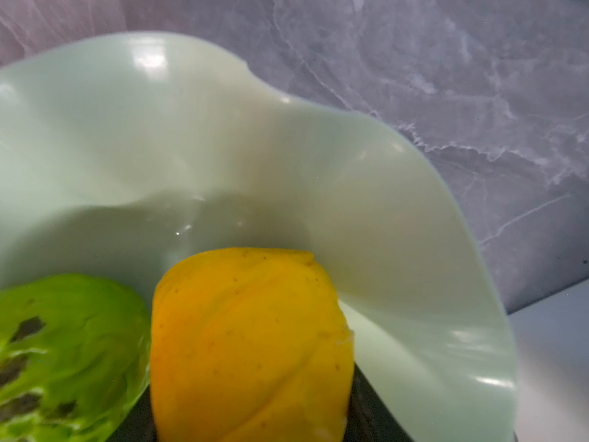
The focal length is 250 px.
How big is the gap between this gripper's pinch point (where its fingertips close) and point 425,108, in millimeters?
136

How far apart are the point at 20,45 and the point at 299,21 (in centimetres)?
13.7

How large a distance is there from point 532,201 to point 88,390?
214mm

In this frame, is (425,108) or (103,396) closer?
(103,396)

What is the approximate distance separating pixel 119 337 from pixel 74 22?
13.8 cm

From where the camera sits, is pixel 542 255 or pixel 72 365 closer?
pixel 72 365

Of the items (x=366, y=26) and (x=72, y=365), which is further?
(x=366, y=26)

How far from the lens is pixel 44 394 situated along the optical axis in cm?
6.2

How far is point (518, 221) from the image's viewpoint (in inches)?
5.94

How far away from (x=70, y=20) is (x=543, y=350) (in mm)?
273

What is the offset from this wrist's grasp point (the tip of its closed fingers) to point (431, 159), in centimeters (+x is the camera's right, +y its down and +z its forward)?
(8.3, -7.8, 4.5)

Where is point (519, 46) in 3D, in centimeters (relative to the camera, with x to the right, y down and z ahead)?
(11.2, -8.3, 13.8)

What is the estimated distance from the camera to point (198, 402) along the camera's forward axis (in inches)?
2.34

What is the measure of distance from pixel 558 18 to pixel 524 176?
0.074 meters

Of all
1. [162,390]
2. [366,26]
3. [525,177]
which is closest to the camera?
[162,390]

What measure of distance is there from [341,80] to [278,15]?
0.042 m

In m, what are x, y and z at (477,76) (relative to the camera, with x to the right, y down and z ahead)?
(0.092, -0.069, 0.137)

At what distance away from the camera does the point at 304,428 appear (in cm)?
6.3

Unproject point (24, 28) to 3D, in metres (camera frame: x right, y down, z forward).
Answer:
(-0.130, -0.087, 0.102)

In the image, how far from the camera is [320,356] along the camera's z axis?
0.070m

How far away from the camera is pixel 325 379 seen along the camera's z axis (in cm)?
6.8

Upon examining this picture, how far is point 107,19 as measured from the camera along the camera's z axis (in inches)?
4.22

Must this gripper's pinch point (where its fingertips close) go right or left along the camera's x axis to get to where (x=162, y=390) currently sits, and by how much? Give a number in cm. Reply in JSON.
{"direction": "left", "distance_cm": 2.1}

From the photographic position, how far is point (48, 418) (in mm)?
62

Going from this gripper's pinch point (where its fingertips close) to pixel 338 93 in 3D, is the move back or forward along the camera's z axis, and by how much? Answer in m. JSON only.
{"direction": "forward", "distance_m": 0.033}

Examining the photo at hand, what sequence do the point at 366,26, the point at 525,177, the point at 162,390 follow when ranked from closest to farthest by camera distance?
the point at 162,390 → the point at 366,26 → the point at 525,177

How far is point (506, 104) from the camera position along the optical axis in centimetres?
14.1
